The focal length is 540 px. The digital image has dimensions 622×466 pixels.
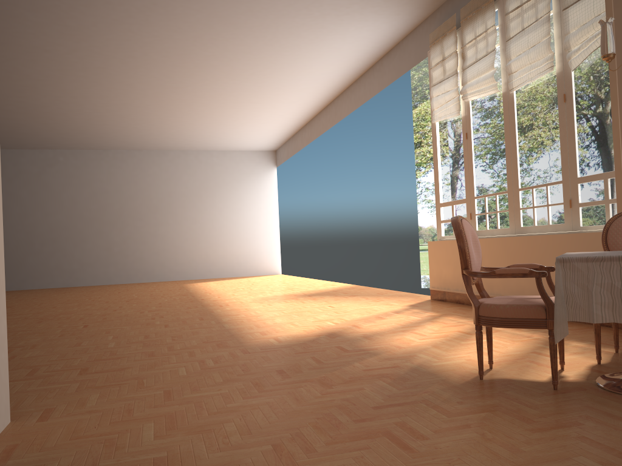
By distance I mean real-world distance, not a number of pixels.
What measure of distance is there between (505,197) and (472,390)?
12.2ft

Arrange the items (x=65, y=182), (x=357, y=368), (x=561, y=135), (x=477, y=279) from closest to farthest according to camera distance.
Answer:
(x=477, y=279), (x=357, y=368), (x=561, y=135), (x=65, y=182)

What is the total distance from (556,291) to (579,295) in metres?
0.10

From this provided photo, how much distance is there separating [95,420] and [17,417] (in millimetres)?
445

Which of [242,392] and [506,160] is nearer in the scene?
[242,392]

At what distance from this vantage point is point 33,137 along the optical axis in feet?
45.7

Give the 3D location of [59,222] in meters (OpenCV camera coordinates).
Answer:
(-7.26, -0.50, 15.57)

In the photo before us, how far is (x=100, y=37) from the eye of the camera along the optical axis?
25.7ft

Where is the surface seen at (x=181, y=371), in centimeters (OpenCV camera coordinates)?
(-86, 88, 357)

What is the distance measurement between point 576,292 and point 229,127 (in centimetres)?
1226

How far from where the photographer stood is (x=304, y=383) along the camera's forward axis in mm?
3097

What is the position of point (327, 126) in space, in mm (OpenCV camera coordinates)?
(379, -2567, 12219)

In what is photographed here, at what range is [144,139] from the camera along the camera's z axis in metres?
14.9

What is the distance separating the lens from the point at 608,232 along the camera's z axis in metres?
3.57

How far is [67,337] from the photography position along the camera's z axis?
540 cm

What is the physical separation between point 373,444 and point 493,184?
474 cm

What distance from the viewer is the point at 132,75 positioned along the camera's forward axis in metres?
9.55

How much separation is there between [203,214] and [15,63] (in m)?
8.38

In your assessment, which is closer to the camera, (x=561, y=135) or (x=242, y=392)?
(x=242, y=392)

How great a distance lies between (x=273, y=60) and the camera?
9.13m

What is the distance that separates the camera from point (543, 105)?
5366 millimetres

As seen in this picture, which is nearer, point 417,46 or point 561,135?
point 561,135

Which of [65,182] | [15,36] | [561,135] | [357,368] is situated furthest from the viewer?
[65,182]
